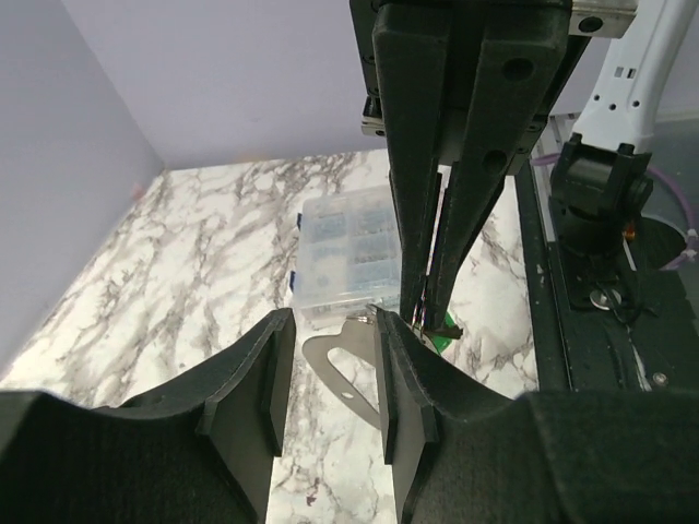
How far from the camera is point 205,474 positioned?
0.241 ft

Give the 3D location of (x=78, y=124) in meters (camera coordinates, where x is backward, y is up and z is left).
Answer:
(-0.739, 0.248, 0.480)

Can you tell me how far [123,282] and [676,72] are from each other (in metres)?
0.911

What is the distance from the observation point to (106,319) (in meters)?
0.630

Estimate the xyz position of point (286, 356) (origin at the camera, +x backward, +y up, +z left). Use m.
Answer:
(-0.141, -0.029, 0.022)

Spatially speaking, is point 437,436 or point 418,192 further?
point 418,192

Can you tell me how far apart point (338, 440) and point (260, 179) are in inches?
20.92

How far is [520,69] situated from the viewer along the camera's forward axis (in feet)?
0.385

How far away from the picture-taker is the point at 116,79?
0.804 m

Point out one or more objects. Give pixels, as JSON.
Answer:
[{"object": "small clear plastic box", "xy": [351, 251]}]

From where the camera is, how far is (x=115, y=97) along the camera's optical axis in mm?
818

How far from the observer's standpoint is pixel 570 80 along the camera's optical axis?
0.684 m

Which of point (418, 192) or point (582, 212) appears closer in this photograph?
point (418, 192)

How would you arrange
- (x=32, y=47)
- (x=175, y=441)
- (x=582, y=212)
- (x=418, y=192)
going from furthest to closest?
(x=32, y=47)
(x=582, y=212)
(x=418, y=192)
(x=175, y=441)

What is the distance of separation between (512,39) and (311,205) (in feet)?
1.777

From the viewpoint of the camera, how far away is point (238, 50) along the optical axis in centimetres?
73.0

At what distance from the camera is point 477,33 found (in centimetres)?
12.1

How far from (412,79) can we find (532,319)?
1.359ft
